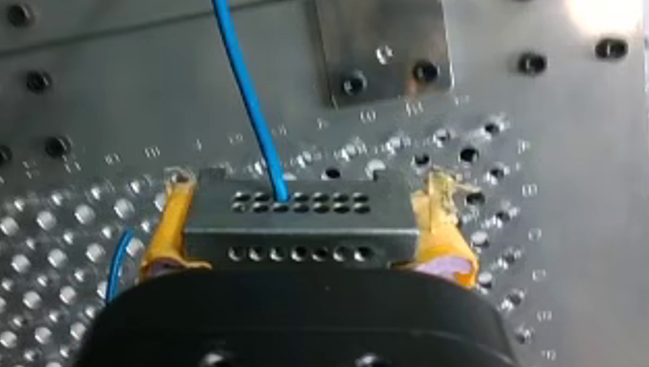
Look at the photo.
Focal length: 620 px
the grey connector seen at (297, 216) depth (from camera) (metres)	0.12
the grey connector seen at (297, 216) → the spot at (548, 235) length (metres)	0.19
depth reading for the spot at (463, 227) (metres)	0.28
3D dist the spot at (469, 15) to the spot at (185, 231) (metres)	0.18
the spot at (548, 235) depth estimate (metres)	0.28
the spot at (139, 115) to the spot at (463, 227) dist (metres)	0.15
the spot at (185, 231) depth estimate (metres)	0.11
